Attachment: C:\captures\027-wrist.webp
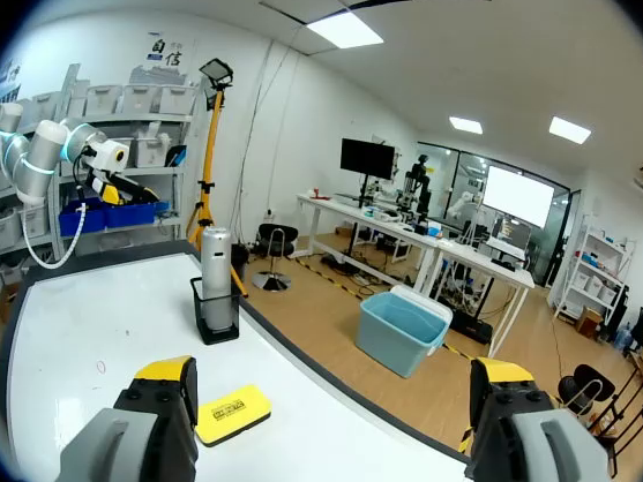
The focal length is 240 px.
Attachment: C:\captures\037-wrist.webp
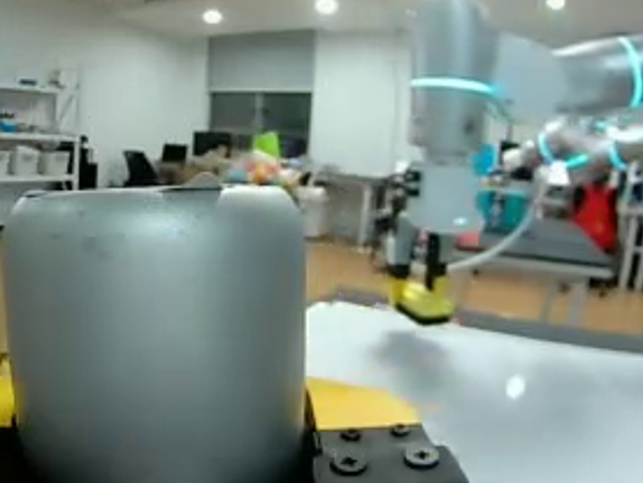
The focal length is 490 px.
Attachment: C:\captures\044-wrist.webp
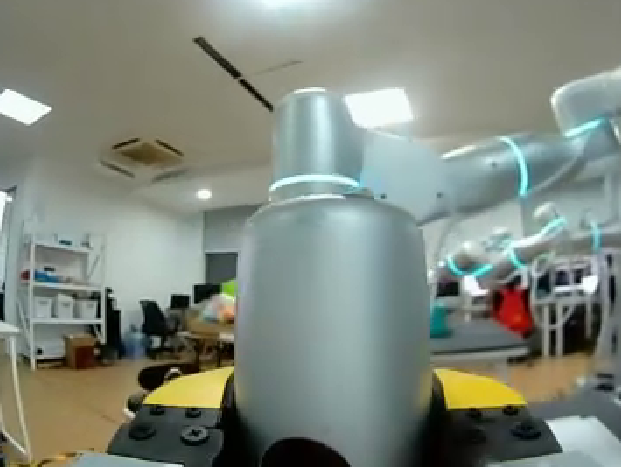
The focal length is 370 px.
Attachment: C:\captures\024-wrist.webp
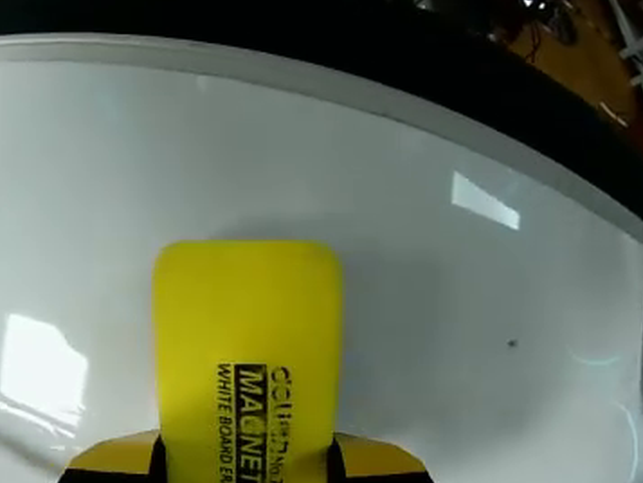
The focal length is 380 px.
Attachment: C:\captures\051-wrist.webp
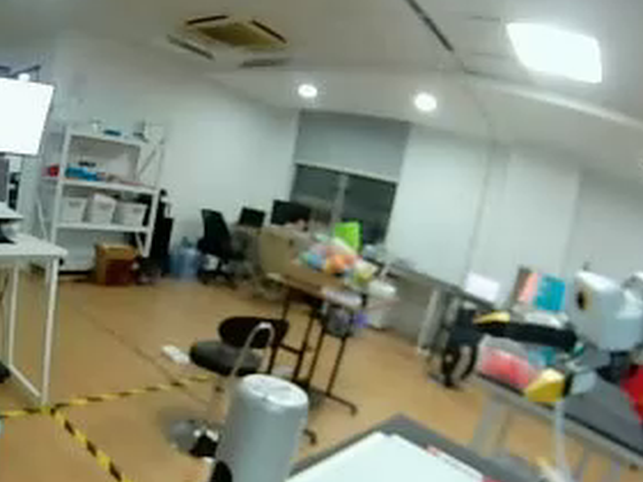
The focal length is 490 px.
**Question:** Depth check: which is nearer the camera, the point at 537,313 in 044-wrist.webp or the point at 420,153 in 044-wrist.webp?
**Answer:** the point at 420,153 in 044-wrist.webp

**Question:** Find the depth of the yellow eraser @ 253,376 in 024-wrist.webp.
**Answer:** approximately 0.3 feet

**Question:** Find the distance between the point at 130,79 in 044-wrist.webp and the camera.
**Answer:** approximately 8.5 feet

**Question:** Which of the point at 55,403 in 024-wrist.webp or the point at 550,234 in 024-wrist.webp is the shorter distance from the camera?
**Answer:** the point at 55,403 in 024-wrist.webp

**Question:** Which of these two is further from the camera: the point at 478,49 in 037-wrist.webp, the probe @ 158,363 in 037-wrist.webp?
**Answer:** the point at 478,49 in 037-wrist.webp

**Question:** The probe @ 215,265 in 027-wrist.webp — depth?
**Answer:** approximately 1.1 feet

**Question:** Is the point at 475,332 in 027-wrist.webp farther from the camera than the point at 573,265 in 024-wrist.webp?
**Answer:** yes

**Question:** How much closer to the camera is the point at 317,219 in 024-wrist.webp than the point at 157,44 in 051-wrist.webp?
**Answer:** 14.9 feet

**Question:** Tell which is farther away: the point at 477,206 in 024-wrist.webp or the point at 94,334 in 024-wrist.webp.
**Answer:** the point at 477,206 in 024-wrist.webp

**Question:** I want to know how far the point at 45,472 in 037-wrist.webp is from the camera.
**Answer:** approximately 0.2 feet

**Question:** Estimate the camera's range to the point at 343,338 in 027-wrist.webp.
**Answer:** approximately 5.3 feet

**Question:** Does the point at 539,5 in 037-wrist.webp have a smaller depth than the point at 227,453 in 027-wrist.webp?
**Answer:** no

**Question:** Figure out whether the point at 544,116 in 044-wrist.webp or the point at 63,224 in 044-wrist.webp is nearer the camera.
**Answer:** the point at 544,116 in 044-wrist.webp

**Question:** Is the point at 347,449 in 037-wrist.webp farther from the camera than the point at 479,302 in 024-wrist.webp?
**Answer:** no

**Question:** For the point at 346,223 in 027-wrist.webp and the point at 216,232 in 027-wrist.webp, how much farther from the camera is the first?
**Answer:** approximately 13.4 feet

